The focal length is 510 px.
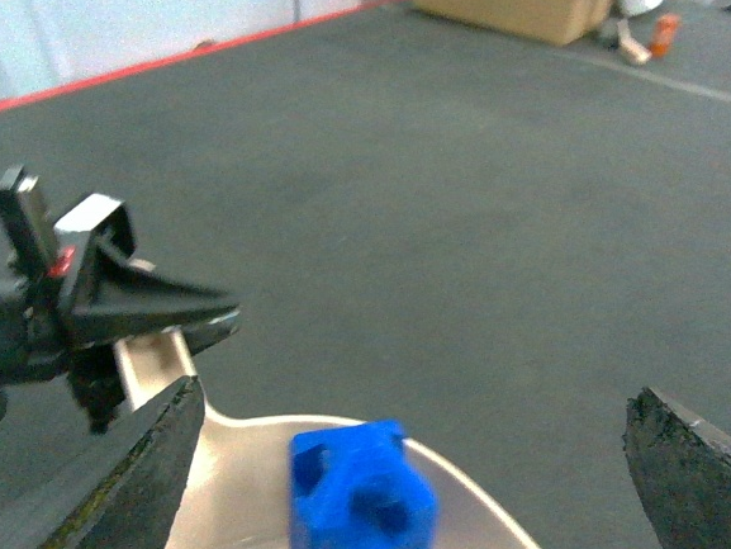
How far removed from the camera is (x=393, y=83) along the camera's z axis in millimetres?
1026

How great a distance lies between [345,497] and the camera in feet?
0.546

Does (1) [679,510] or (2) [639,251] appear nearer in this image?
(1) [679,510]

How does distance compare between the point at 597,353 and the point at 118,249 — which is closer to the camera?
the point at 118,249

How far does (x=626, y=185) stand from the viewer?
753 mm

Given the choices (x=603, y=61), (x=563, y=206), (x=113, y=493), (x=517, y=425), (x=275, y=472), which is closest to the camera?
(x=113, y=493)

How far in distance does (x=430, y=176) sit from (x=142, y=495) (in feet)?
2.304

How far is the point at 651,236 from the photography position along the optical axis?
25.85 inches

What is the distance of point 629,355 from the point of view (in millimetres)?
494

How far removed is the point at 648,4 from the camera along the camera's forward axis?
4.984 feet

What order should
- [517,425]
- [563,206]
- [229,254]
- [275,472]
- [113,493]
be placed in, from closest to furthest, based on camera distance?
[113,493] < [275,472] < [517,425] < [229,254] < [563,206]

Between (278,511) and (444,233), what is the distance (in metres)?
0.457

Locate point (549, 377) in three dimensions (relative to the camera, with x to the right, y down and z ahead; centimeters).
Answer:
(17.0, 9.6, 46.5)

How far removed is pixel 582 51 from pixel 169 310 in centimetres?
132.0

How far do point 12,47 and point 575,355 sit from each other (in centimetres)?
106.7

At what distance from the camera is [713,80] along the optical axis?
3.701ft

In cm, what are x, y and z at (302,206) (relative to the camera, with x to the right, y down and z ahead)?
(-8.3, -8.9, 66.5)

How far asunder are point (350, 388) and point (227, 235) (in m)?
0.269

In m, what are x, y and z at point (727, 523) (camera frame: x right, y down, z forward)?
(0.055, 0.038, 0.075)

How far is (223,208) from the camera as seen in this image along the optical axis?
2.137ft

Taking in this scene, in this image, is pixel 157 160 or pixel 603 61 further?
pixel 603 61

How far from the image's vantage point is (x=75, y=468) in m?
0.074

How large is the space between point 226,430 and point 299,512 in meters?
0.064
